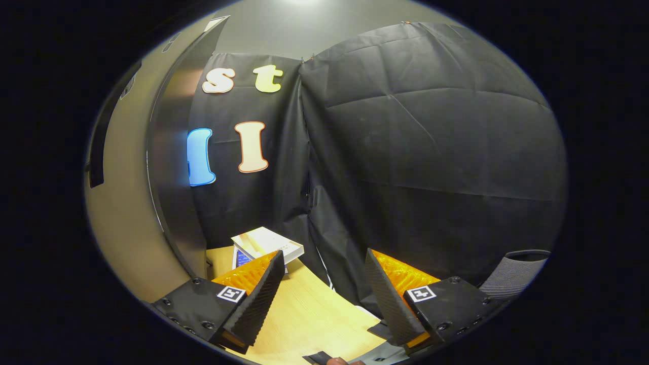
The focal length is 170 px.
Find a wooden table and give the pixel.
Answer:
(310, 320)

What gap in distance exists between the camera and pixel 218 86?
0.541m

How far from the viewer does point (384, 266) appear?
107mm

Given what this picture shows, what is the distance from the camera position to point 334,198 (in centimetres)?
85.3

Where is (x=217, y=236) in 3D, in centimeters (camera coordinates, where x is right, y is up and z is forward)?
(-53.8, -28.7, 63.5)

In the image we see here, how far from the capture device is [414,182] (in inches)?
18.80

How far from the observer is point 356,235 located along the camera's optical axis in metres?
0.770

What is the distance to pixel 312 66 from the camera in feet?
2.488

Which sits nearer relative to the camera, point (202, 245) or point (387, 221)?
point (202, 245)

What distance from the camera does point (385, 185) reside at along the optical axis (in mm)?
570

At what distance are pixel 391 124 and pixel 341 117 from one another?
237mm

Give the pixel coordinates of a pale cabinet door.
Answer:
[132, 213]

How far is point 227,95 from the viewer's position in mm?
602

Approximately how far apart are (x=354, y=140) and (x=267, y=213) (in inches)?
25.20

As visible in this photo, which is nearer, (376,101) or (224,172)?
(376,101)

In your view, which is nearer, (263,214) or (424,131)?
(424,131)

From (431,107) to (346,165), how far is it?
453mm

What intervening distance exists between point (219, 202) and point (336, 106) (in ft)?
2.448

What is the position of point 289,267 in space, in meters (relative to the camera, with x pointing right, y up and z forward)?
(-0.139, -0.358, 0.542)
